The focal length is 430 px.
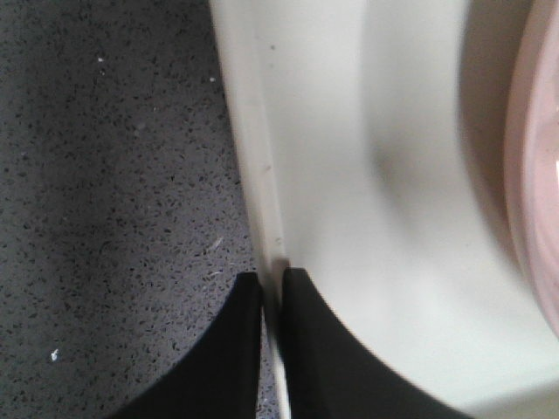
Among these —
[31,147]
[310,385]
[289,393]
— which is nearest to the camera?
[310,385]

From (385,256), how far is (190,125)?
0.407 feet

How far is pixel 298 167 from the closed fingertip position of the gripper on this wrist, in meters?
0.041

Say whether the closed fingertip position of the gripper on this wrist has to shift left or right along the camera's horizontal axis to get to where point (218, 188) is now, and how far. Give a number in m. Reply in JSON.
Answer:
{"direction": "left", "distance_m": 0.026}

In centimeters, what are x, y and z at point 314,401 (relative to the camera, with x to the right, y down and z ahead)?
(0.7, 3.1, 6.4)

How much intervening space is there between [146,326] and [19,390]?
2.68 inches

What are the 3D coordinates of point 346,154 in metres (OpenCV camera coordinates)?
(0.024, -0.011, 0.136)

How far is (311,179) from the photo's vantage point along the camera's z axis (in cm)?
13.6

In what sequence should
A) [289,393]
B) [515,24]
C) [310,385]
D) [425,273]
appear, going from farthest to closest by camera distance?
[425,273] > [515,24] > [289,393] > [310,385]

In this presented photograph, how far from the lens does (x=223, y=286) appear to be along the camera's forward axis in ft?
0.745

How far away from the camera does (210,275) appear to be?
226 millimetres

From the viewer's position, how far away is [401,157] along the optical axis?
0.137 metres

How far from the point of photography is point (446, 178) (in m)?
0.140

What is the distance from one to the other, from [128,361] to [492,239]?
180 millimetres

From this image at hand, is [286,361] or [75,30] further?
[75,30]

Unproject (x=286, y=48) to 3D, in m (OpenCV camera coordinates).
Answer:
(0.005, -0.040, 0.122)

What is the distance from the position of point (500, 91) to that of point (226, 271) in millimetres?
152

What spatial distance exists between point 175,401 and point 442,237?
0.110 metres

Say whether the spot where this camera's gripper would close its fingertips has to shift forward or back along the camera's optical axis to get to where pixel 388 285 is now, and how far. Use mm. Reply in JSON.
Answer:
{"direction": "forward", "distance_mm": 26}

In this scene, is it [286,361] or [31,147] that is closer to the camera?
[286,361]

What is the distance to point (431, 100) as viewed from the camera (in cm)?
13.1

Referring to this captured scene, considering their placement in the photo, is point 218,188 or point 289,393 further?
point 218,188

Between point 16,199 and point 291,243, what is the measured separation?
0.495 ft

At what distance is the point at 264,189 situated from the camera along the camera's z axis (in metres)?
0.138

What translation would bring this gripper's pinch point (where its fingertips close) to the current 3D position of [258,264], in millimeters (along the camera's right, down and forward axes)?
(-3, -7, 15)

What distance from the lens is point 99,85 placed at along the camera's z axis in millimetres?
216

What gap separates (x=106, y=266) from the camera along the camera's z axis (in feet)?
0.718
